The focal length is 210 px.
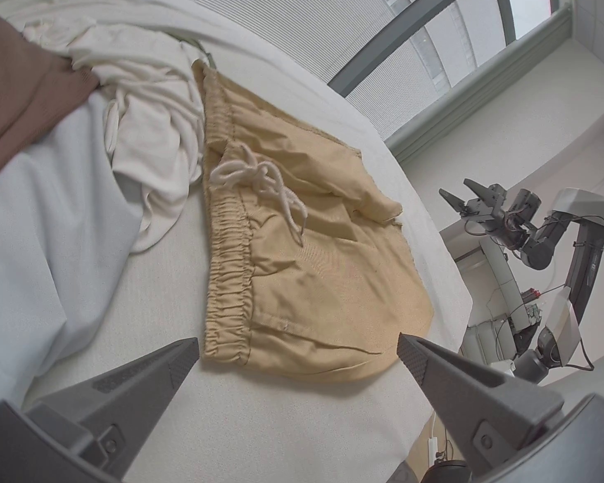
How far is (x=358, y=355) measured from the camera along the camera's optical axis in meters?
0.195

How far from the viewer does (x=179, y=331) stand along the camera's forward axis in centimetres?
11.9

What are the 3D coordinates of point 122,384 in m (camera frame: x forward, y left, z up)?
(0.042, 0.051, -0.042)

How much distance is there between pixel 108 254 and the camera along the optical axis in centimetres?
9.6

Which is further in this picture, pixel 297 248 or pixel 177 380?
pixel 297 248

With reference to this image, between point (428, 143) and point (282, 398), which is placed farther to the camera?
point (428, 143)

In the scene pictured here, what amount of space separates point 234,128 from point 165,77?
85 millimetres

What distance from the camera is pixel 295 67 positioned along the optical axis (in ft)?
2.509

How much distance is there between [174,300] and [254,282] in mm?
56

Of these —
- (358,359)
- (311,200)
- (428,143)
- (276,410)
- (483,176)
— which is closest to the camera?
(276,410)

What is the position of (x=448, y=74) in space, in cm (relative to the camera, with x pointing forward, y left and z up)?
(117.4, -114.5, 126.8)

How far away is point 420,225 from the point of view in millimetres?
739

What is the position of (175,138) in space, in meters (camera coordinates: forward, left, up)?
(0.147, 0.104, 0.084)

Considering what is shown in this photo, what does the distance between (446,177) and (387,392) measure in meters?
2.110

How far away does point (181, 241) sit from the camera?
0.150 m

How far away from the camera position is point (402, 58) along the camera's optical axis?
105.6 centimetres

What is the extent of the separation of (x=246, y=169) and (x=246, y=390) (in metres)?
0.179

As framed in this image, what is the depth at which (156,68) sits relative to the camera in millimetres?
136

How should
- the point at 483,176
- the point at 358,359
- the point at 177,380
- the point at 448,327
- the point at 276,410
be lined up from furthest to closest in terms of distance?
the point at 483,176 → the point at 448,327 → the point at 358,359 → the point at 276,410 → the point at 177,380

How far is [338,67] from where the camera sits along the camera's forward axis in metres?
1.158

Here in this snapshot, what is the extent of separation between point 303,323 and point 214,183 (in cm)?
13.9

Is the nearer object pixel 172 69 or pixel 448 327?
pixel 172 69

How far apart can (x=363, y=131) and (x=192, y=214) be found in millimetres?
992
